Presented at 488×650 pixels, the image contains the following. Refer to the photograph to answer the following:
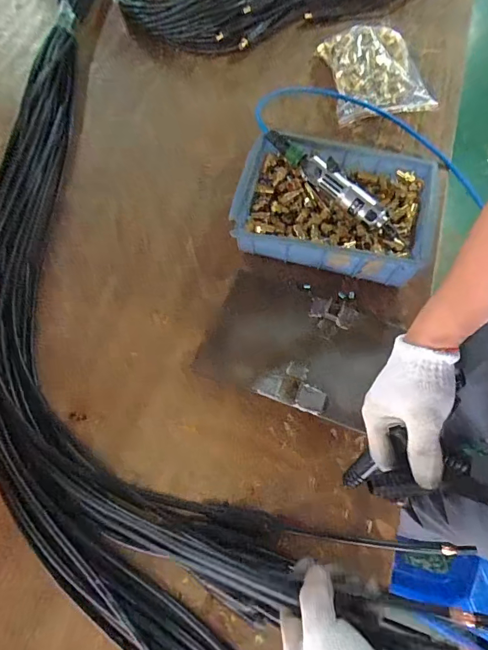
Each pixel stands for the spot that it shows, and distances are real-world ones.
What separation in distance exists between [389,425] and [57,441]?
42.9 centimetres

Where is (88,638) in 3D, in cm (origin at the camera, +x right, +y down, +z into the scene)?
(-18.7, 37.8, 49.2)

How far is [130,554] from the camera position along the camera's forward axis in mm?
495

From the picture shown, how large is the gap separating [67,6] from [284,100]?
0.521m

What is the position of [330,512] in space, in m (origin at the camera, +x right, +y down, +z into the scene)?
(0.111, 0.243, 0.525)

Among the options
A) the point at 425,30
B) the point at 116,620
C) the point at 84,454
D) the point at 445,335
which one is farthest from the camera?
the point at 425,30

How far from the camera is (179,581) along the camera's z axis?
0.494m

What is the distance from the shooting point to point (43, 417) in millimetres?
565

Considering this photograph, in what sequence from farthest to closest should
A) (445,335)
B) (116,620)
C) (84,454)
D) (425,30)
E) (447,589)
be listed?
1. (425,30)
2. (447,589)
3. (84,454)
4. (116,620)
5. (445,335)

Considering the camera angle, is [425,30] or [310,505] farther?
[425,30]

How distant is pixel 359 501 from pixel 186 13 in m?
0.961

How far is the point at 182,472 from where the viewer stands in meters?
0.546

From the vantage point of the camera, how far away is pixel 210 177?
73.7cm

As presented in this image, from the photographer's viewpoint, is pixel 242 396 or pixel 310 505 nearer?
pixel 310 505

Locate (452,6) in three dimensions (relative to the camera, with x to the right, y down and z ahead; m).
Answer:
(0.501, -0.769, 0.981)

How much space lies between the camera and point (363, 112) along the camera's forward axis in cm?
79.4

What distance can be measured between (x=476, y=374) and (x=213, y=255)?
426 millimetres

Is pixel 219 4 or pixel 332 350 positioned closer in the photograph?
pixel 332 350

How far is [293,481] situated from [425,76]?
0.868 metres

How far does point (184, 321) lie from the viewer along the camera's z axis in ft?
2.065

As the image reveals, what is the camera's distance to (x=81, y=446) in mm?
563

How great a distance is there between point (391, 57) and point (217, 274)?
0.566 meters

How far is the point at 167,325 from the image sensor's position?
0.625 meters
